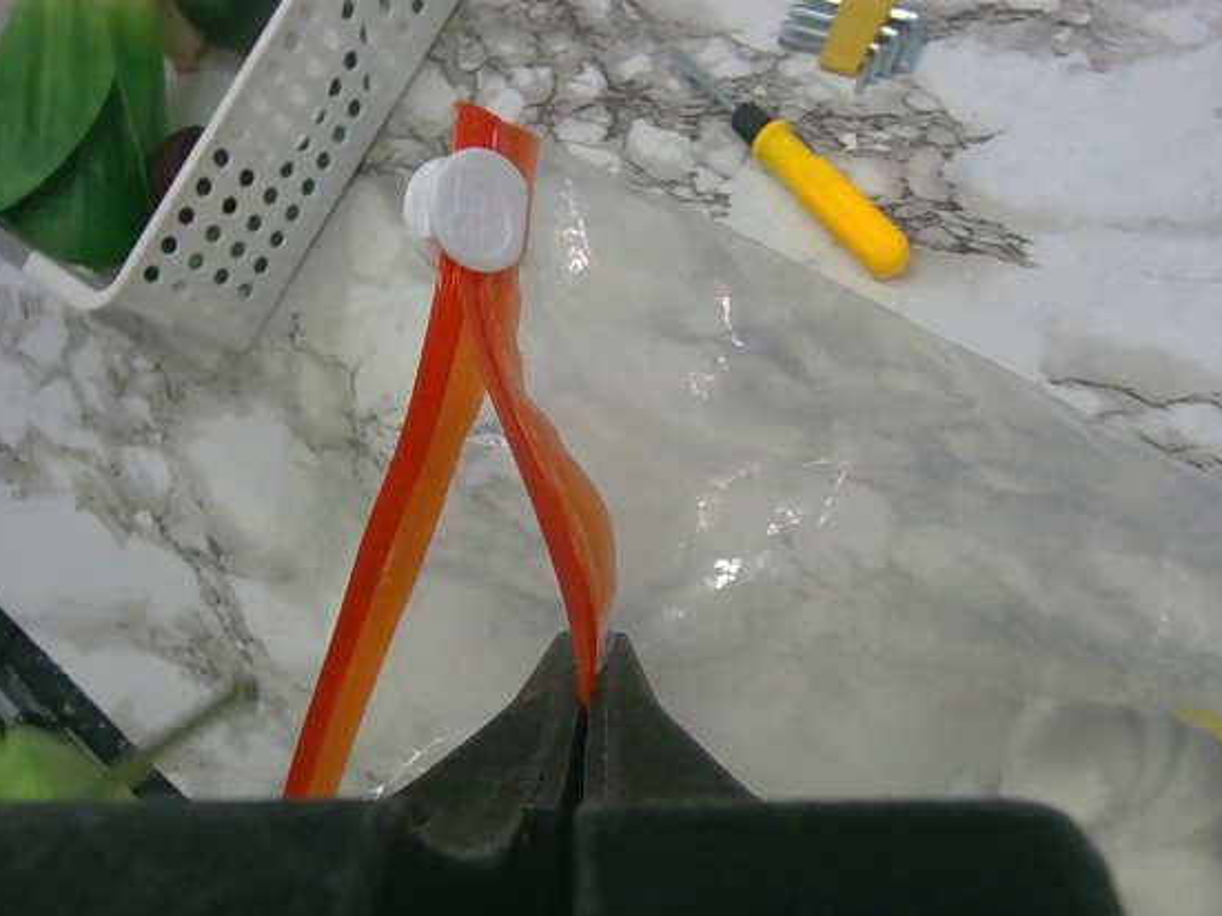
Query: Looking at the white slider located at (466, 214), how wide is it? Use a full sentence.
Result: The white slider located at (466, 214) has a width of 16 millimeters.
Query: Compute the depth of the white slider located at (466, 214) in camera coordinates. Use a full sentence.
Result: The distance from the camera to the white slider located at (466, 214) is 112 millimeters.
